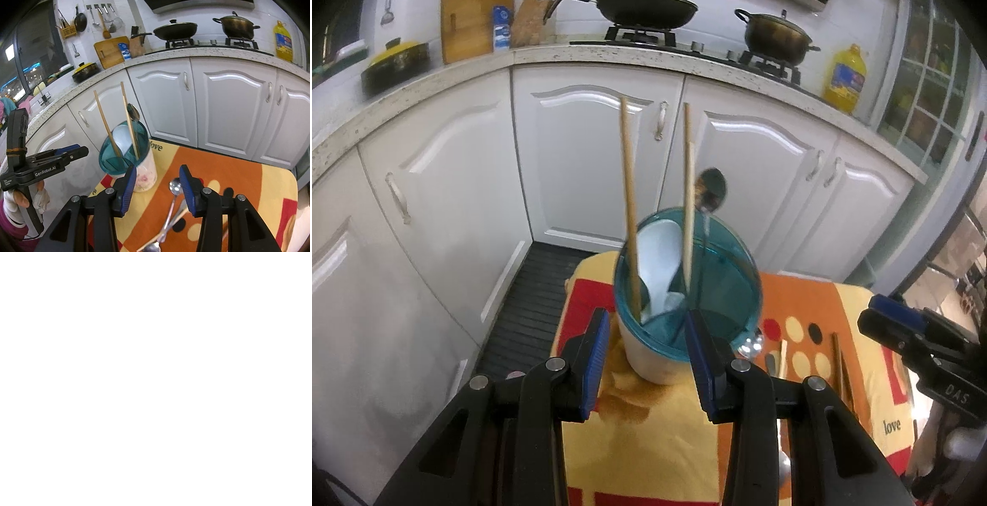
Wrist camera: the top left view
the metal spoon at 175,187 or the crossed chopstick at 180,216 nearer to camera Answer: The crossed chopstick.
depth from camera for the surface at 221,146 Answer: I'd say 76.0 centimeters.
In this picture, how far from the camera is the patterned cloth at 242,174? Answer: About 23.6 centimeters from the camera.
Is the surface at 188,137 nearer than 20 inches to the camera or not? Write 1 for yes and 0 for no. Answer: 0
